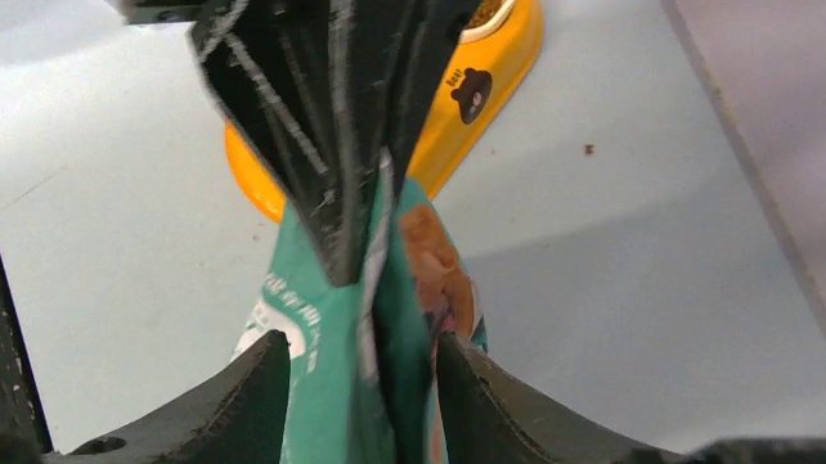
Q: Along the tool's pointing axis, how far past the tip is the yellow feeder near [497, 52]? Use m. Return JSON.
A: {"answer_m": 0.407}
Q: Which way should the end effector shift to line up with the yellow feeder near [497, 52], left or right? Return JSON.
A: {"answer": "right"}
